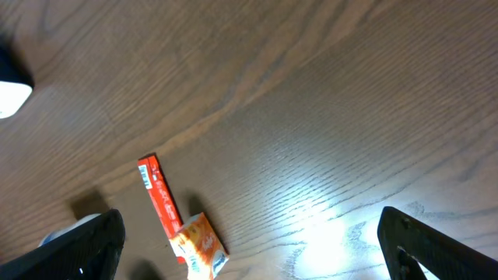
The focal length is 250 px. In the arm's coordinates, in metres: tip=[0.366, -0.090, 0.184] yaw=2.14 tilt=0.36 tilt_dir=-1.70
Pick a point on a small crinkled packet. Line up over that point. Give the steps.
Small crinkled packet: at (196, 244)
Where the gripper would land: (297, 137)
Gap right in the image ≈ -0.108 m
Gap up in the image ≈ -0.128 m
Image right, in the arm's axes = (cos(yaw), sin(yaw)) = (cos(2.14), sin(2.14)) = (-0.539, 0.842)
Image up, in the arm's axes = (-sin(yaw), cos(yaw)) = (-0.842, -0.539)
Move = gap right × image right + gap up × image up = -0.108 × (-0.539, 0.842) + (-0.128) × (-0.842, -0.539) = (0.166, -0.022) m
Target = tip + move = (0.366, -0.090) + (0.166, -0.022) = (0.532, -0.112) m
Distance to move = √(0.166² + (-0.022)²) = 0.167 m
Lined up to begin with (within 0.02 m)? 0.167 ≥ 0.02, so no
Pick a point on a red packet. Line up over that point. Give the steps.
Red packet: at (149, 167)
Where the gripper would land: (297, 137)
Gap right in the image ≈ -0.192 m
Gap up in the image ≈ -0.052 m
Image right, in the arm's axes = (cos(yaw), sin(yaw)) = (cos(2.14), sin(2.14)) = (-0.539, 0.842)
Image up, in the arm's axes = (-sin(yaw), cos(yaw)) = (-0.842, -0.539)
Move = gap right × image right + gap up × image up = -0.192 × (-0.539, 0.842) + (-0.052) × (-0.842, -0.539) = (0.147, -0.134) m
Target = tip + move = (0.366, -0.090) + (0.147, -0.134) = (0.513, -0.224) m
Distance to move = √(0.147² + (-0.134)²) = 0.199 m
Lined up to begin with (within 0.02 m)? 0.199 ≥ 0.02, so no
